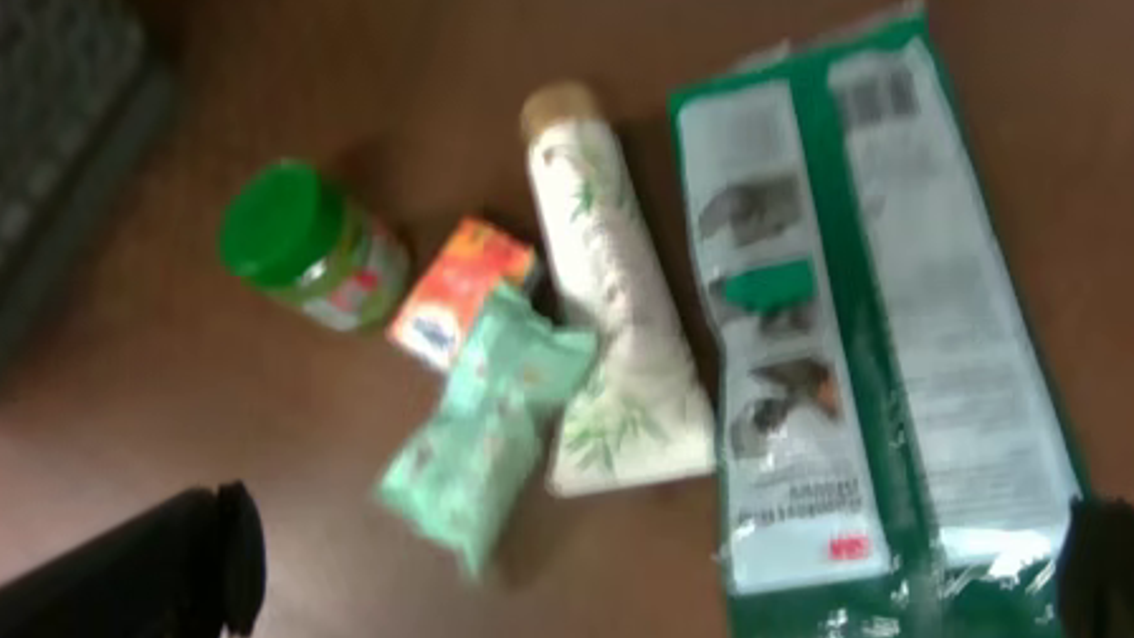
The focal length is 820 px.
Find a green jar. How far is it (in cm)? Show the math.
Position in the image: (305, 246)
Edges: (281, 302), (348, 201)
Span in the image = sqrt((348 - 281)^2 + (302 - 201)^2) = 121 px
Physical span: about 6.2 cm
Depth = focal length * physical span / span in the image = 820 * 6.2 / 121 = 42.0 cm
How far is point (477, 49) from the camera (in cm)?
56.2
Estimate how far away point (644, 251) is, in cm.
39.2
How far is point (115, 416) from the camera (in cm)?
52.8
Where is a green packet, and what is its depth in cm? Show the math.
Position in the image: (902, 477)
Edges: (723, 370), (1030, 335)
Span in the image = sqrt((1030 - 723)^2 + (370 - 335)^2) = 309 px
Physical span: about 12.2 cm
Depth = focal length * physical span / span in the image = 820 * 12.2 / 309 = 32.4 cm
